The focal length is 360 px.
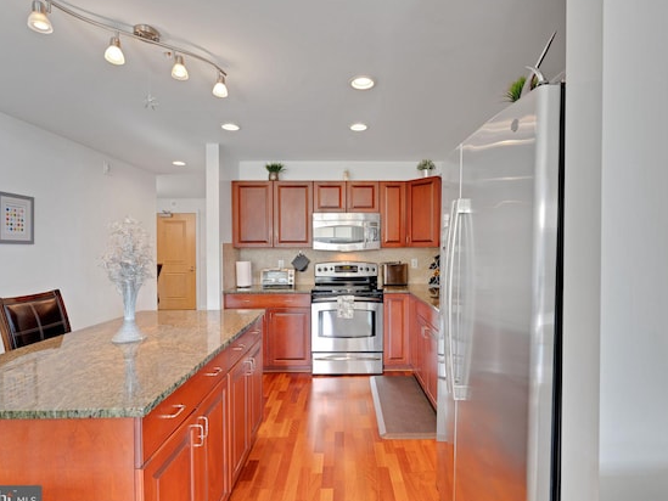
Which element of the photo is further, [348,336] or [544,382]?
[348,336]

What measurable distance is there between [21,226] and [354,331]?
124 inches

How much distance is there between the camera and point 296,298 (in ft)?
12.5

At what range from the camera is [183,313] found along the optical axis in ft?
7.89

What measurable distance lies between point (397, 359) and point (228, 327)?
2.35 meters

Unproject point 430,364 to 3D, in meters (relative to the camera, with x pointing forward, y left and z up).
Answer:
(2.96, -0.80, -0.95)

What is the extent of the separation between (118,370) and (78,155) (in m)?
3.52

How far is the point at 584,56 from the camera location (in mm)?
902

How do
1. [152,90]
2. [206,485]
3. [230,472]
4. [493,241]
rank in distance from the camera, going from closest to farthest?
1. [493,241]
2. [206,485]
3. [230,472]
4. [152,90]

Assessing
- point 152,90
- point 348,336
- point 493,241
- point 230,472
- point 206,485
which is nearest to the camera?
point 493,241

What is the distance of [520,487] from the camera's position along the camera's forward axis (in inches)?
41.0

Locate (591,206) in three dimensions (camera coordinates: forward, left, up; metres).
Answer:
(0.87, -0.64, 0.11)

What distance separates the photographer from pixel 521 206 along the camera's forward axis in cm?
104

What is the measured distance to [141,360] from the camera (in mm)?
1401

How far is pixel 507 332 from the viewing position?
1103mm

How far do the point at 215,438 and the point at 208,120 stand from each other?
7.82 ft

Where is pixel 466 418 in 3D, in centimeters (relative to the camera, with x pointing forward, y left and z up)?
(141, -53, -67)

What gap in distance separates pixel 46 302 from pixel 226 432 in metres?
1.29

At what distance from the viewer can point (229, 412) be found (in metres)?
1.78

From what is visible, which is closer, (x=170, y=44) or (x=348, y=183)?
(x=170, y=44)

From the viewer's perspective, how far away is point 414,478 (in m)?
2.05

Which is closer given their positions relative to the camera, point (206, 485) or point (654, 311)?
point (654, 311)

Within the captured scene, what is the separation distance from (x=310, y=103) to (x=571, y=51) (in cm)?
190
